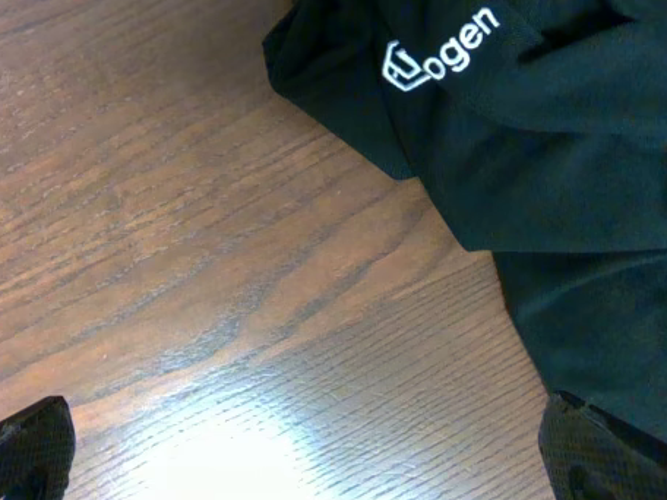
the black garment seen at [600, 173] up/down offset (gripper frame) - 2cm up
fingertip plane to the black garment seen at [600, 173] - 13cm
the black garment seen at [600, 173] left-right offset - 13cm to the right
